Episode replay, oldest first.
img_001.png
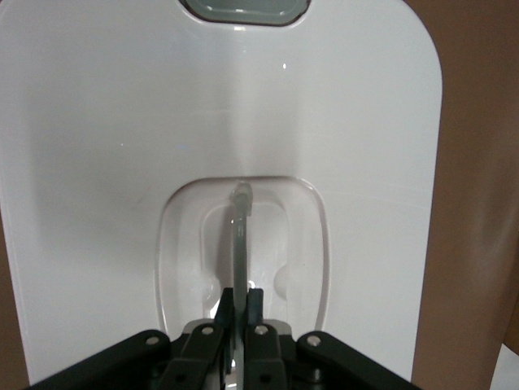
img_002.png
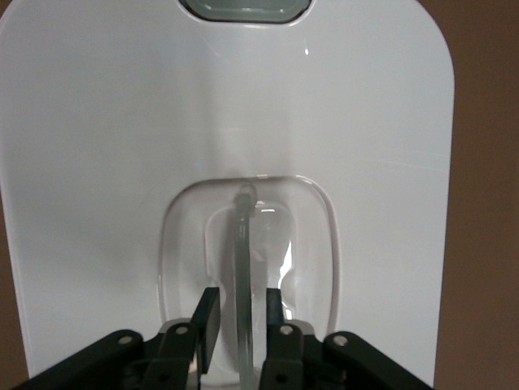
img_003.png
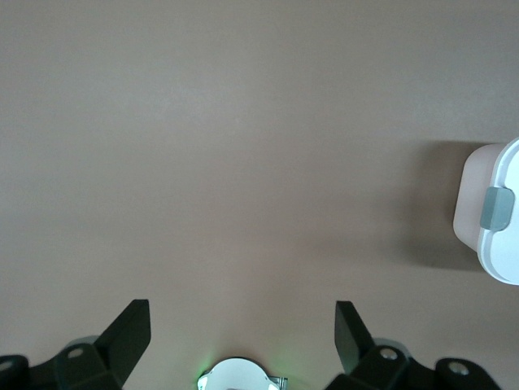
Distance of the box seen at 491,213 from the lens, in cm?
Roughly 46.4 centimetres from the viewpoint.
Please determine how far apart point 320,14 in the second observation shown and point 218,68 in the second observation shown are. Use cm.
roughly 5.7 centimetres
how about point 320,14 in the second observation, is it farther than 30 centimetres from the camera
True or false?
false
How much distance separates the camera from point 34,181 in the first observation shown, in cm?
That's 15.3 centimetres.
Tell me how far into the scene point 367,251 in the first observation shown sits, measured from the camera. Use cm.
19.1 centimetres or so.
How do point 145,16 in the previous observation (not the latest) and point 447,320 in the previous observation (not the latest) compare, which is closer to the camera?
Point 145,16 in the previous observation (not the latest), I think.
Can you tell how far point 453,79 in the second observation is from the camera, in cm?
Depth: 17.1 centimetres.
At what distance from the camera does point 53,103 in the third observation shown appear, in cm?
Maybe 64.4 centimetres.
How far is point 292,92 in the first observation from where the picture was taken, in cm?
Somewhere near 16.3 centimetres.
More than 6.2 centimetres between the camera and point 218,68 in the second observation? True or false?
true
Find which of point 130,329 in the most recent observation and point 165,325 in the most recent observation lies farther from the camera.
That would be point 165,325 in the most recent observation.
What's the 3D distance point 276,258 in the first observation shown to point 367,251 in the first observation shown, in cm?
Approximately 5.7 centimetres.
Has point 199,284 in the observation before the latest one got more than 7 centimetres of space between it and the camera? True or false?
true
